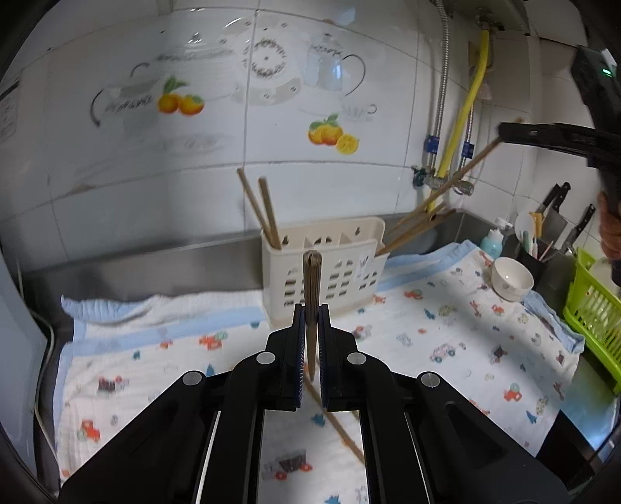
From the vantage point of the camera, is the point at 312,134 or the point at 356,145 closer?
the point at 312,134

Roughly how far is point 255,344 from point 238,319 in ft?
0.18

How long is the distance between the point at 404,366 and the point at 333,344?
277 millimetres

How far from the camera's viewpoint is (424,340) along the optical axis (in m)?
0.34

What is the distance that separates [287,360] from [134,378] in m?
0.30

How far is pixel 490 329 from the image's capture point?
1.163ft

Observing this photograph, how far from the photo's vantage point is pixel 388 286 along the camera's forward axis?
463mm

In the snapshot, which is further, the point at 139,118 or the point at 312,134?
the point at 312,134

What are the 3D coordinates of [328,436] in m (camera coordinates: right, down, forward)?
(0.018, 0.208, 0.208)

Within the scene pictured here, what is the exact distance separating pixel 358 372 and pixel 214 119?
332 millimetres

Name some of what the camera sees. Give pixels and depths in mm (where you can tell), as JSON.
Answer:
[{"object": "knife rack", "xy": [555, 216]}, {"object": "green basket", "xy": [594, 310]}, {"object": "blue bottle", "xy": [491, 240], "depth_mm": 513}, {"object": "white bowl", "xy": [512, 277], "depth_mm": 466}, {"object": "cream utensil holder", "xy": [324, 264]}, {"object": "wooden chopstick", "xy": [311, 287]}]

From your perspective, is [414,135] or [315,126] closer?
[315,126]

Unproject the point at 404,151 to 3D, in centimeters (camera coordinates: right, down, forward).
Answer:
(19.2, -20.9, 44.5)

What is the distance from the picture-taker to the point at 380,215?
1.634 ft

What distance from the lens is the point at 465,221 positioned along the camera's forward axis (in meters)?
0.63

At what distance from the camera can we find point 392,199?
496 millimetres

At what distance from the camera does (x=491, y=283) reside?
488mm

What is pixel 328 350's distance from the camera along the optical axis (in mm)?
83
